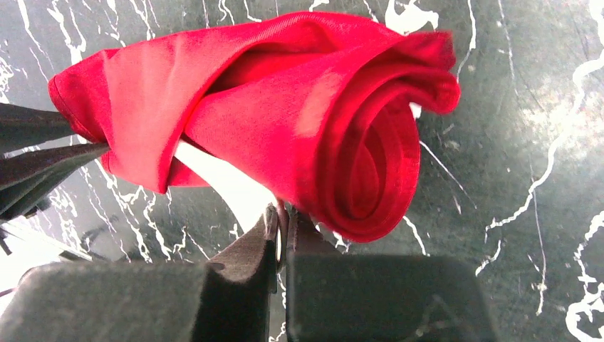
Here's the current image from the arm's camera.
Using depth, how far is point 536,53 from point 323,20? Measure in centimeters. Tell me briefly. Approximately 7.5 cm.
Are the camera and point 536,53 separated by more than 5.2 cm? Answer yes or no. Yes.
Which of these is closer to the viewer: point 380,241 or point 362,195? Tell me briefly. Point 362,195 is closest.
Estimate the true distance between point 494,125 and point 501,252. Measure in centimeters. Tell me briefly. roughly 6.5 cm
